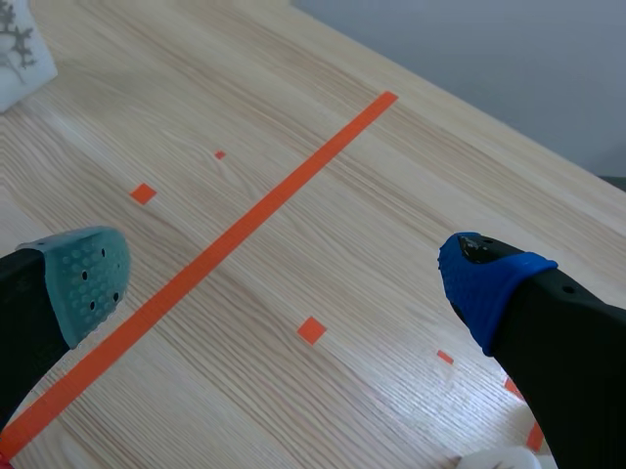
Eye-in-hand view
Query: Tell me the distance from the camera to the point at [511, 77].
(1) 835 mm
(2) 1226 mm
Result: (2)
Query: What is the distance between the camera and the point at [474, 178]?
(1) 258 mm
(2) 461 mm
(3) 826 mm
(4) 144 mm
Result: (2)
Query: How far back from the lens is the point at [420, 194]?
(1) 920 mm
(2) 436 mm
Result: (2)
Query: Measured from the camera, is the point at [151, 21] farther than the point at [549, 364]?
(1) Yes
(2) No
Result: (1)
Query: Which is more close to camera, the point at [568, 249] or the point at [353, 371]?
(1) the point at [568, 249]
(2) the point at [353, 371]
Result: (2)
